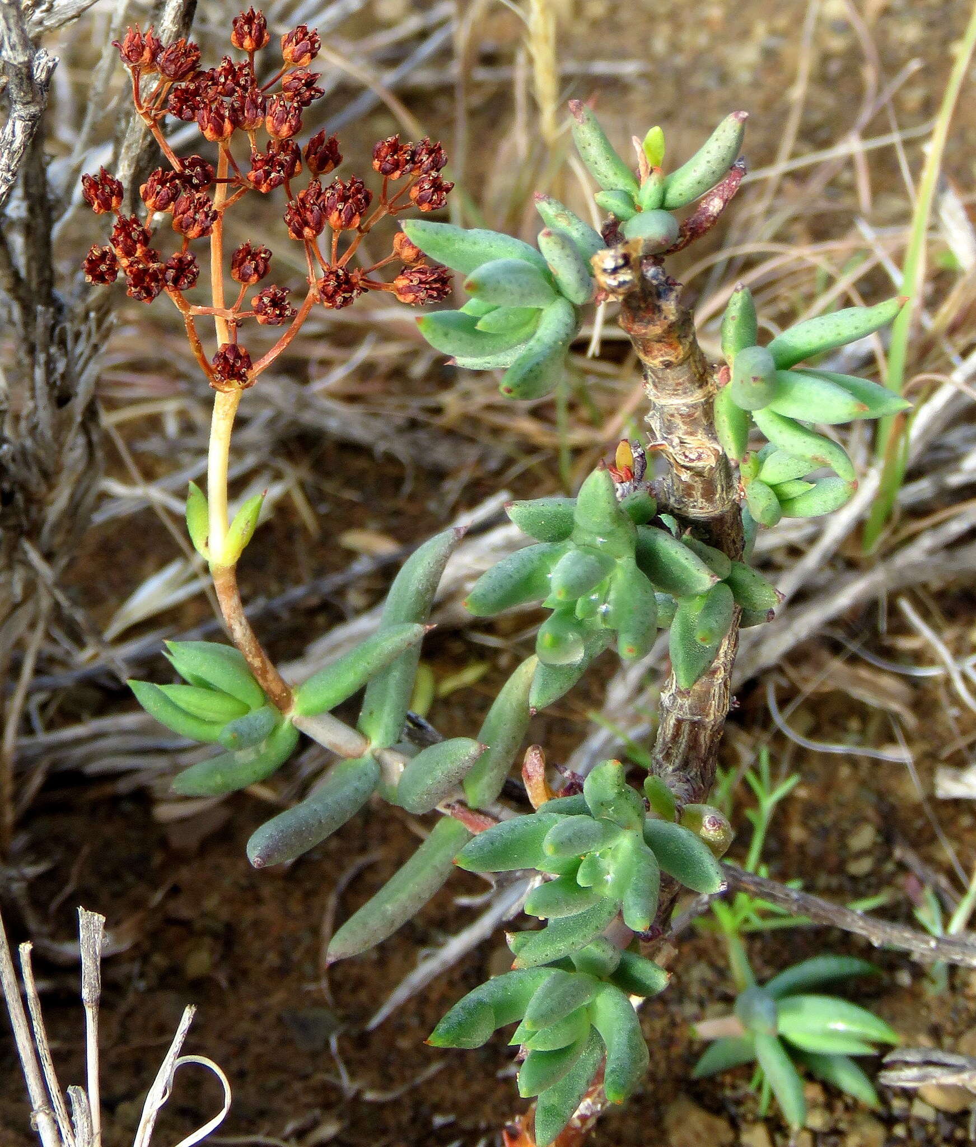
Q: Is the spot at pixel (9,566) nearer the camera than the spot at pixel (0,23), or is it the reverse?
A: The spot at pixel (0,23)
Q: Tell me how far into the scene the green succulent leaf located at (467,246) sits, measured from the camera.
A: 0.215 meters
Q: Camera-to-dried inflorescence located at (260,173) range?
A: 0.228 meters
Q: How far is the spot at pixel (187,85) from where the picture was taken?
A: 0.236 meters
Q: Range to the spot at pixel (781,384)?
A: 0.210 meters
